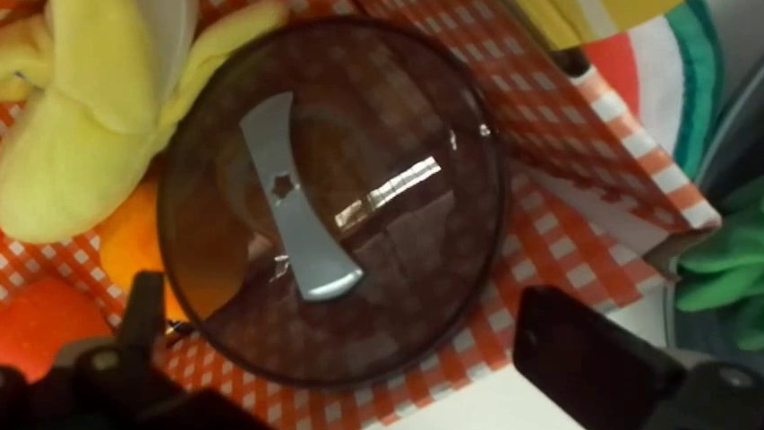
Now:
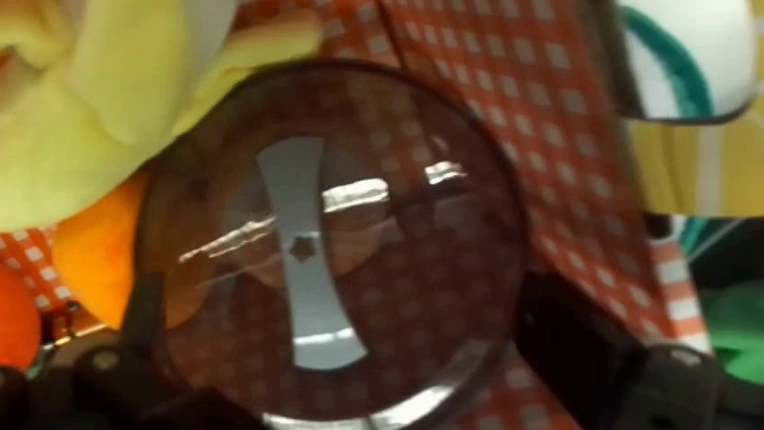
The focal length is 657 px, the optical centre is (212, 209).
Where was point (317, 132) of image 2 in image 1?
[287, 87]
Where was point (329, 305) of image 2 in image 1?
[314, 231]
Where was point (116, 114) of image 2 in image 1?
[103, 106]
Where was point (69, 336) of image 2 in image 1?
hidden
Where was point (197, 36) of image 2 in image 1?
[156, 25]
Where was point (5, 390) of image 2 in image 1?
on the gripper
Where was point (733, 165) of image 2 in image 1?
out of view
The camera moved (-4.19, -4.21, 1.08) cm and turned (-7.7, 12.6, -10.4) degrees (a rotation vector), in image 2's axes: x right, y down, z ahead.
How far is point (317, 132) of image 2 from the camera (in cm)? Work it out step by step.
Match in image 1: (287, 87)
Lens distortion: small
Corrected for the turn = (287, 87) rotated by (7.7, -12.6, 10.4) degrees = (172, -3)
Shift in x = 172 - 317 = -145 px
Pixels from centre = 172 - 212 = -40 px
Depth = (focal length * move right - pixels from centre * move ahead) / shift = (657 * (-4.19) - (-40) * 1.08) / (-145) = (-2752.83 - (-43.2)) / (-145) = -2709.63 / (-145) = 18.7 cm
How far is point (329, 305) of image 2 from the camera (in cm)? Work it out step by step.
Match in image 1: (314, 231)
Lens distortion: small
Corrected for the turn = (314, 231) rotated by (7.7, -12.6, 10.4) degrees = (172, 148)
Shift in x = 172 - 329 = -157 px
Pixels from centre = 172 - 212 = -40 px
Depth = (focal length * move right - pixels from centre * move ahead) / shift = (657 * (-4.19) - (-40) * 1.08) / (-157) = (-2752.83 - (-43.2)) / (-157) = -2709.63 / (-157) = 17.3 cm
